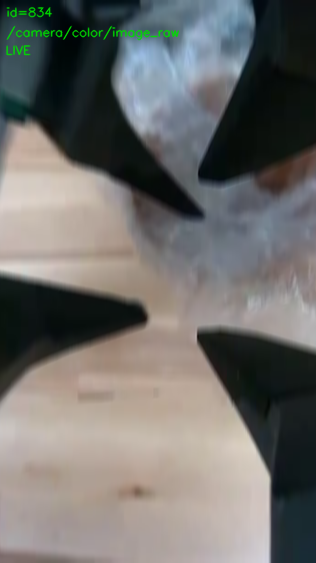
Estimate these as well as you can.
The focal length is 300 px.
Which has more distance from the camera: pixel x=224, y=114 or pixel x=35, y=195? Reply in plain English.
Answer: The more distant is pixel x=35, y=195.
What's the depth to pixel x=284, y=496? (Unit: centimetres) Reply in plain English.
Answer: Approximately 3.4 cm.
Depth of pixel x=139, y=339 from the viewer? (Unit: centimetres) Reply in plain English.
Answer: I'd estimate 22.8 cm.
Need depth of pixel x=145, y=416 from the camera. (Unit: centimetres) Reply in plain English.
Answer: The depth is 22.4 cm.
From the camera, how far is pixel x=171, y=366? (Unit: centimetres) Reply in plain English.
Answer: It's about 22.3 cm away.
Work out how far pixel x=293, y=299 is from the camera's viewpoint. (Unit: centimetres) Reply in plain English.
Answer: Around 21.1 cm.
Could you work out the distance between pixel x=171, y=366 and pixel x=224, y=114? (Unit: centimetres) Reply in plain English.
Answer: Straight line: 17.9 cm.
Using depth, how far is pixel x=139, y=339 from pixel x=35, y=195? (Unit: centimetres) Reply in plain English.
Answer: Roughly 14.7 cm in a straight line.
